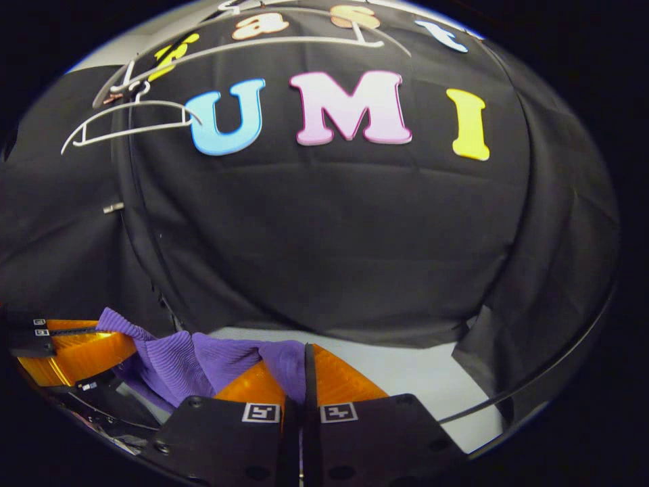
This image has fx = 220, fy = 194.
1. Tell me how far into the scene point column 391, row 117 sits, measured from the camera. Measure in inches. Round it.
21
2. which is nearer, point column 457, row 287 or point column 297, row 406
point column 297, row 406
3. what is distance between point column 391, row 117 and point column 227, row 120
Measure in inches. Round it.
21
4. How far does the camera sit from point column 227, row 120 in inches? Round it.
22
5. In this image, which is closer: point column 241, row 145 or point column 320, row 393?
point column 320, row 393
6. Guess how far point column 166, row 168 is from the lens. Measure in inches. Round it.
24
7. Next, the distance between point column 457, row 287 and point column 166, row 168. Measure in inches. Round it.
51
